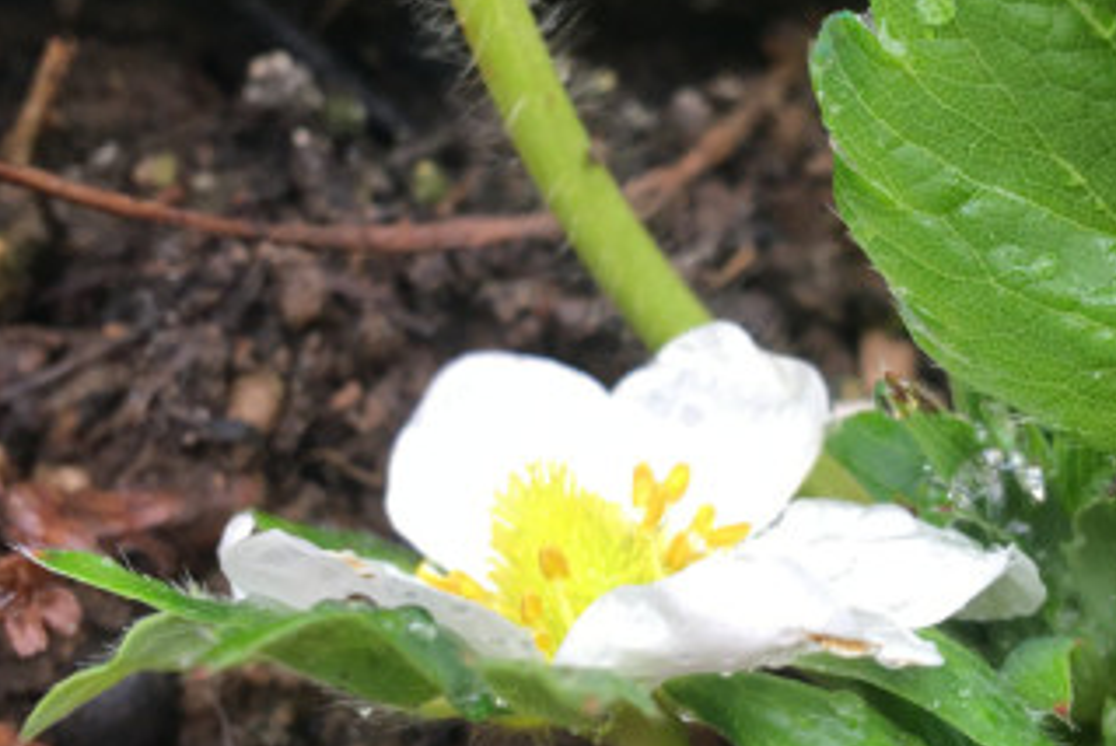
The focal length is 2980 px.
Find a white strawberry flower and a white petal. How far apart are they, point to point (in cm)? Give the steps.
White strawberry flower: pixel (641, 527), depth ≈ 11.2 cm
White petal: pixel (795, 597), depth ≈ 9.4 cm
Difference in the image plane ≈ 0.5 cm
Depth difference = 11.2 − 9.4 = 1.8 cm
Straight-line distance = √(difference in the image plane² + depth difference²) = √(0.5² + 1.8²) = 1.9 cm
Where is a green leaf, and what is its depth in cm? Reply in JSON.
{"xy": [278, 642], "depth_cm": 9.4}
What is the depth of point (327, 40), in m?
0.154
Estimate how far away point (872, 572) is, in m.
0.102
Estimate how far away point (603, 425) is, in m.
0.115
